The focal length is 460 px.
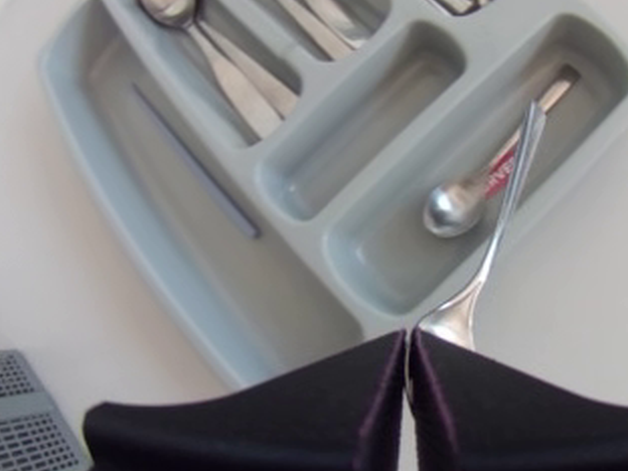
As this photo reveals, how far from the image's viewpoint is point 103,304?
333 mm

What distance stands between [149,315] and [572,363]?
10.86 inches

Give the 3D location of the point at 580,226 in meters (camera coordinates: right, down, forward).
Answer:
(0.142, -0.004, 0.216)

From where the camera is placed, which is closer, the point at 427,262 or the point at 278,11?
the point at 427,262

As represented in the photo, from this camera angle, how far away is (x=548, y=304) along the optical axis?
0.719ft

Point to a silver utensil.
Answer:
(516, 166)

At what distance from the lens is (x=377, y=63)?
0.227 m

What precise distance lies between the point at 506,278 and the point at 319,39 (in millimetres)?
189

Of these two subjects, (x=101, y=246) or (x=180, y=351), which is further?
(x=101, y=246)

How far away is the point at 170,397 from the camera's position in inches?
11.89

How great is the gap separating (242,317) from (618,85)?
0.258 metres

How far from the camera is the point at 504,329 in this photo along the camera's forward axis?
0.227 meters

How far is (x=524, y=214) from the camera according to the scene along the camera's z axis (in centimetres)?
19.9

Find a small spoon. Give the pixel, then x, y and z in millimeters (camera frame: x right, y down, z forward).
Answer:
(447, 210), at (70, -13, 232)

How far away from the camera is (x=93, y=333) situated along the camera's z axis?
0.336 meters

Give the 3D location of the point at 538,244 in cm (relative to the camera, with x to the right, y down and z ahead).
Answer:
(11.9, 0.5, 22.4)

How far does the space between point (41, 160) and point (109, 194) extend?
18.0cm

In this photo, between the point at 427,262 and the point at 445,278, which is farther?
the point at 427,262

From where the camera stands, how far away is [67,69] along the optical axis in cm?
33.5
